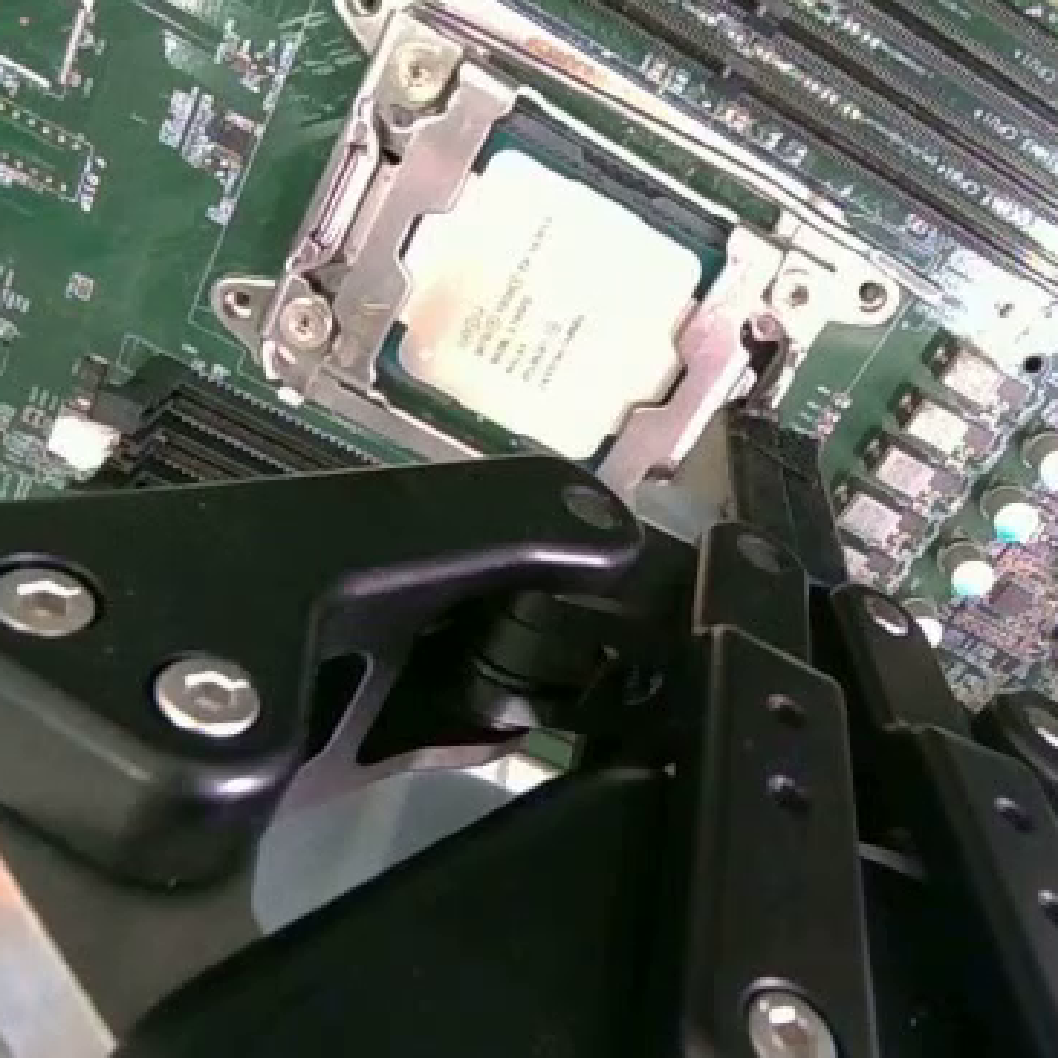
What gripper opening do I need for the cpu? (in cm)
about 4.8 cm

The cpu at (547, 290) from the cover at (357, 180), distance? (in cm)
about 3.5 cm

